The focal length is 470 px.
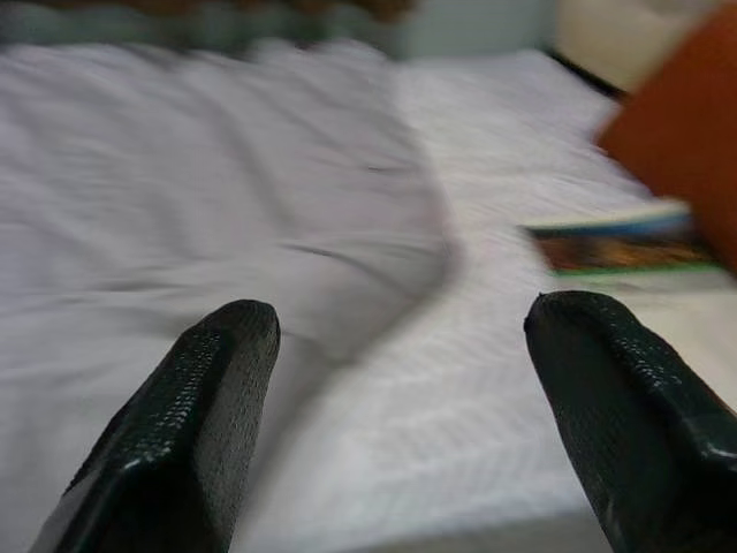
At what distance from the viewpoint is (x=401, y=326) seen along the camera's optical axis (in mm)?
415

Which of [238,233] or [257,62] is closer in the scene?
[238,233]

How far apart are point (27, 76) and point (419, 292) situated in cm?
84.0

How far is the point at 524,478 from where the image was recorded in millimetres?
345

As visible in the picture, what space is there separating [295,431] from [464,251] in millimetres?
286

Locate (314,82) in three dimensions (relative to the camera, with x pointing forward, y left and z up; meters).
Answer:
(0.828, 0.103, 0.350)

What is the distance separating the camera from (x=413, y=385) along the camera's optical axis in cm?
38.5

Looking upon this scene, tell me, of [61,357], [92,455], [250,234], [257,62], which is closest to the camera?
[92,455]

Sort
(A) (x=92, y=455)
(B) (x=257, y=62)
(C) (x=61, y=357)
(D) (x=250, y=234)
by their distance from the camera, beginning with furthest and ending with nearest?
(B) (x=257, y=62)
(D) (x=250, y=234)
(C) (x=61, y=357)
(A) (x=92, y=455)

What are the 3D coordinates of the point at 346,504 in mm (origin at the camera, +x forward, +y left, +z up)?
(324, 18, -159)

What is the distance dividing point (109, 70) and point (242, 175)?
471 millimetres

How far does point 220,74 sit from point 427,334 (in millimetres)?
676

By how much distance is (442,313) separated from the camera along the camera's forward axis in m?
0.445

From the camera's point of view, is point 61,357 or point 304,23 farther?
point 304,23

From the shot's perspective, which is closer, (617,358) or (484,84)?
(617,358)

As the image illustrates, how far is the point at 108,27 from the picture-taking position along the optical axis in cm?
87.9

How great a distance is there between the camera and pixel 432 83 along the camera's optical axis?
900mm

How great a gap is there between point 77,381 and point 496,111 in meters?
0.761

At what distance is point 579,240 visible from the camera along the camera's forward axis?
534mm

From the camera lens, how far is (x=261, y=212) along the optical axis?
1.706ft

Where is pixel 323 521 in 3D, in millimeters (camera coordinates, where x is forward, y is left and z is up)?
(318, 34, -168)

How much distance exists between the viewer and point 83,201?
54.0 centimetres

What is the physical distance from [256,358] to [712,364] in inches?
18.21
